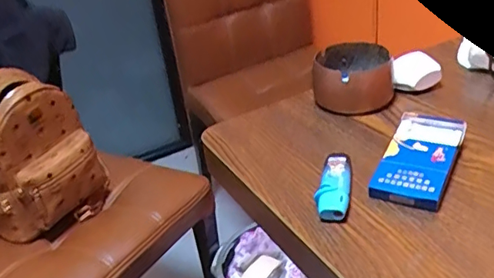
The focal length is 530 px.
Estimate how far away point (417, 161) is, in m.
0.450
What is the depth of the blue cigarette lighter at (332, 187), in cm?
44.6
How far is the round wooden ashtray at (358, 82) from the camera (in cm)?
58.7
